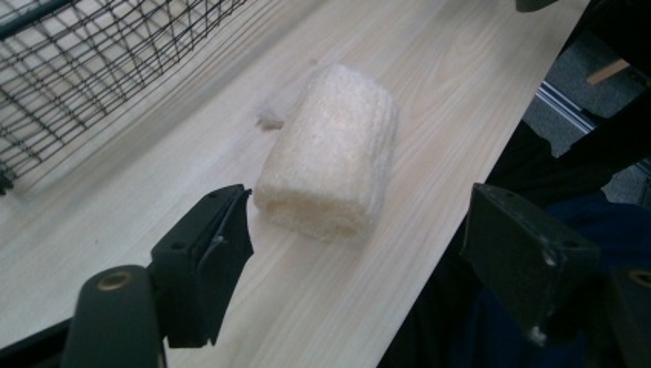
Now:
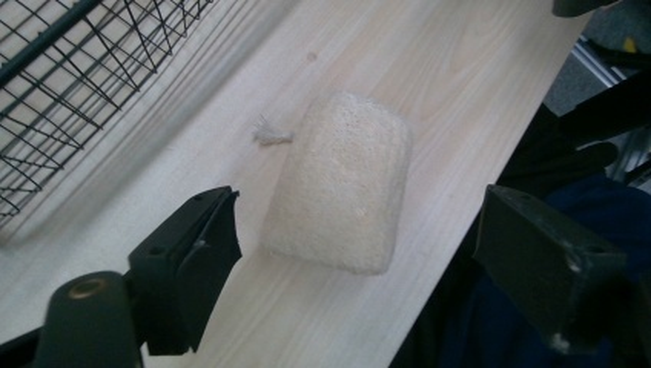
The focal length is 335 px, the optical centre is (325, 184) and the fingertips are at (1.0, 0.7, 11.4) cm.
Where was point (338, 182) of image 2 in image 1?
[328, 129]
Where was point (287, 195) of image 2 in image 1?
[281, 144]
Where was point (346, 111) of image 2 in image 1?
[336, 76]
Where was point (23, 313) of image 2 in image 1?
[26, 257]
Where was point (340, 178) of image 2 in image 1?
[329, 127]
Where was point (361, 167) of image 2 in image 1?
[349, 119]
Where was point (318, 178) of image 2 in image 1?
[310, 127]
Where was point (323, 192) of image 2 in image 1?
[313, 137]
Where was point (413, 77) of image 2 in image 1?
[403, 83]
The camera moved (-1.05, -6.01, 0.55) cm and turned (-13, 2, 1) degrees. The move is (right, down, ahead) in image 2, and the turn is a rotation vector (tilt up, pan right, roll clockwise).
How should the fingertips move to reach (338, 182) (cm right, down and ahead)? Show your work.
In image 1: (328, 129)
Lens distortion: small
With the camera's turn undone = (328, 129) rotated by (13, -2, -1) degrees = (314, 46)
Shift in y = 46 - 182 = -136 px
Pixels from centre = 46 - 184 = -138 px
Depth = (focal length * move down - pixels from centre * move ahead) / shift = (335 * (-6.01) - (-138) * 0.55) / (-136) = (-2013.35 - (-75.9)) / (-136) = -1937.45 / (-136) = 14.2 cm
Right of the camera = (x - centre x) * depth / focal length = (338 - 325) * 14.2 / 335 = 0.6 cm
Down from the camera = (y - centre y) * depth / focal length = (182 - 184) * 14.2 / 335 = -0.1 cm
From the fingertips = (right, down, depth) - fingertips = (0.6, -0.1, 14.2) - (1.0, 0.7, 11.4) = (-0.4, -0.8, 2.8) cm
Between the fingers? no
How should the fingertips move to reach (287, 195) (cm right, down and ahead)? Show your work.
In image 1: (281, 144)
Lens distortion: small
With the camera's turn undone = (281, 144) rotated by (13, -2, -1) degrees = (265, 64)
Shift in y = 64 - 195 = -131 px
Pixels from centre = 64 - 184 = -120 px
Depth = (focal length * move down - pixels from centre * move ahead) / shift = (335 * (-6.01) - (-120) * 0.55) / (-131) = (-2013.35 - (-66)) / (-131) = -1947.35 / (-131) = 14.9 cm
Right of the camera = (x - centre x) * depth / focal length = (287 - 325) * 14.9 / 335 = -1.7 cm
Down from the camera = (y - centre y) * depth / focal length = (195 - 184) * 14.9 / 335 = 0.5 cm
From the fingertips = (right, down, depth) - fingertips = (-1.7, 0.5, 14.9) - (1.0, 0.7, 11.4) = (-2.7, -0.2, 3.5) cm
Between the fingers? no
